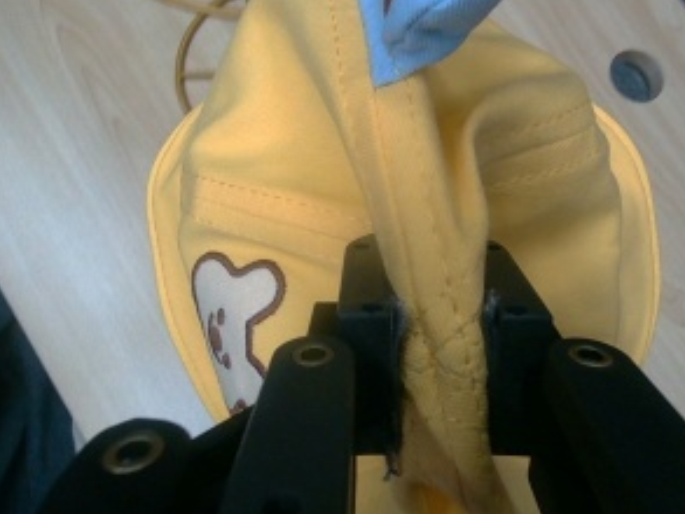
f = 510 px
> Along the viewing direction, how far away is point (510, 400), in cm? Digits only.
8.0
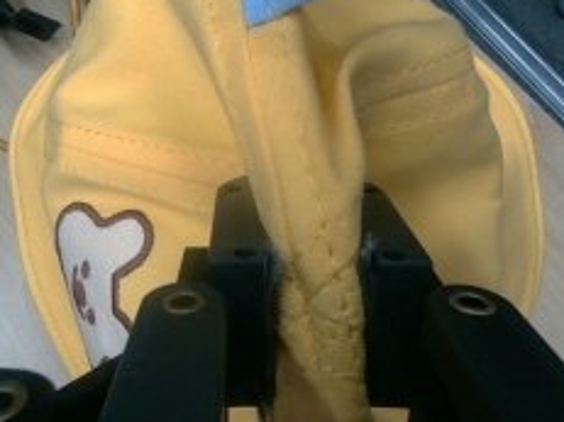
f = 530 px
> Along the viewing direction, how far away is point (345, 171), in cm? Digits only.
8.9
